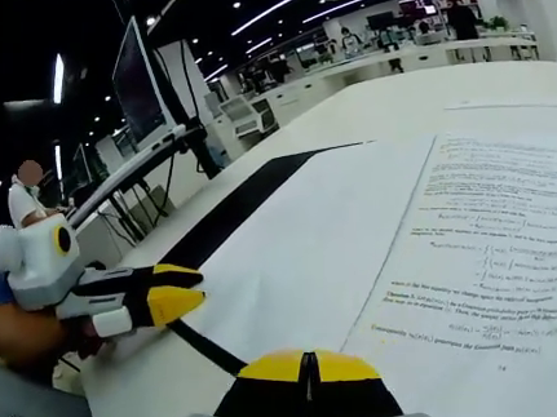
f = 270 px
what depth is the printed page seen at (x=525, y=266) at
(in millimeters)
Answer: 92 millimeters
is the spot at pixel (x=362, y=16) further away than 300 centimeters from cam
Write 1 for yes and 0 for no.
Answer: 1
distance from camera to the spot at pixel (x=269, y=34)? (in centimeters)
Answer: 515.2 centimeters
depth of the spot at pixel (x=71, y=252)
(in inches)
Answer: 7.6 inches
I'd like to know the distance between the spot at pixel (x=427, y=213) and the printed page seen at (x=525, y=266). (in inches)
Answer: 3.2 inches
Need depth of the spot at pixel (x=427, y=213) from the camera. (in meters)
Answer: 0.166 meters
